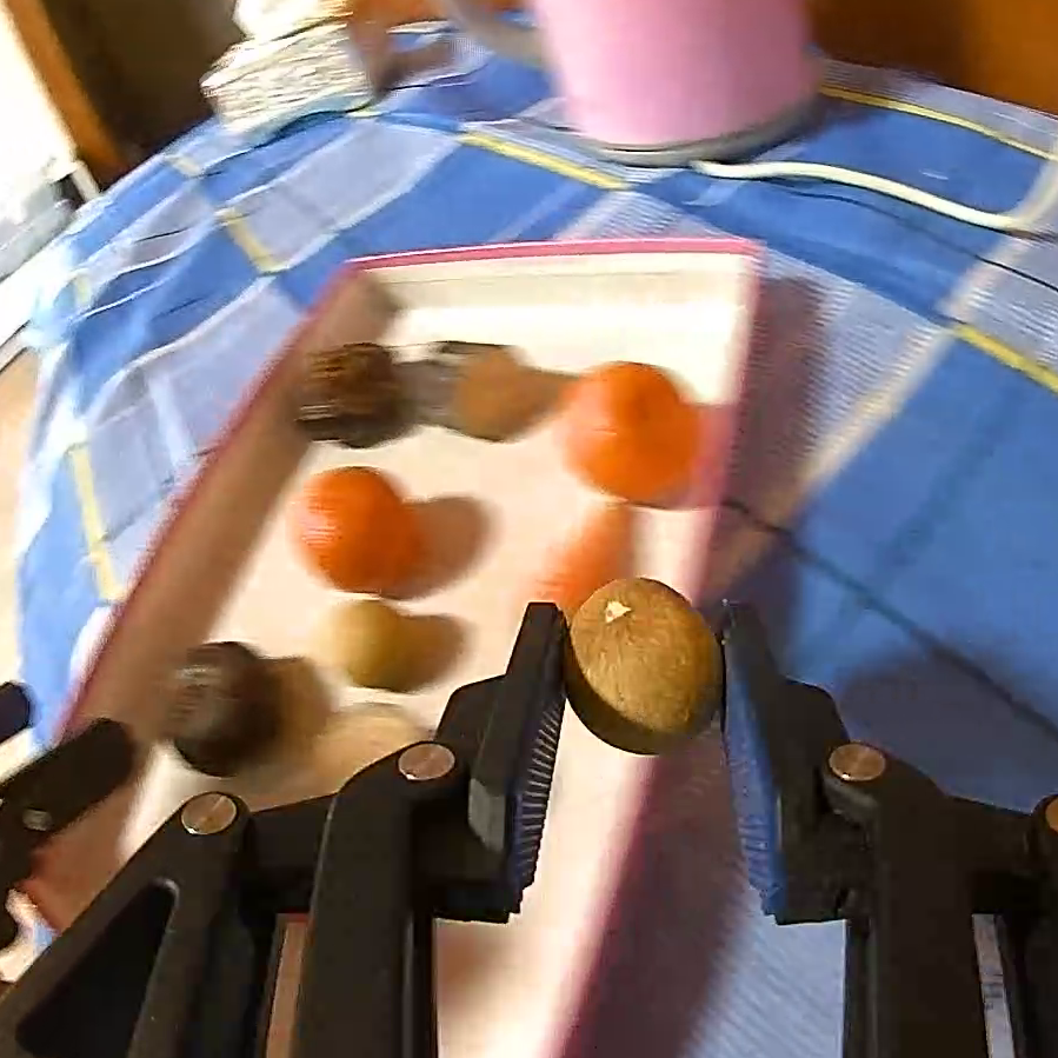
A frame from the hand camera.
Q1. Estimate the camera's range to the small tan fruit seen at (644, 658).
A1. 10.4 centimeters

Q2. From where the camera stands, is the silver tissue box or the pink-rimmed tray closer?
A2. the pink-rimmed tray

Q3. Quick check: the small tan fruit seen at (644, 658) wider than 4 centimeters? Yes or no?
A3. no

